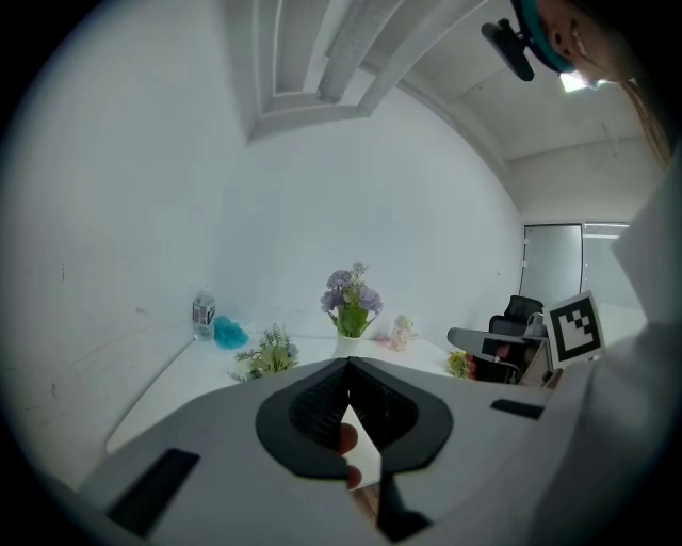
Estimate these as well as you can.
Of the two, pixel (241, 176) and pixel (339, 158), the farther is pixel (339, 158).
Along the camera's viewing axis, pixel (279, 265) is 647 mm out.
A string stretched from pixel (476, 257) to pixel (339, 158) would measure 1289 mm.
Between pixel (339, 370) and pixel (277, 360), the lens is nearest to pixel (339, 370).
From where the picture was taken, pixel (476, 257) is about 1122 mm away.
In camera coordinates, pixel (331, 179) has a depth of 680 mm.
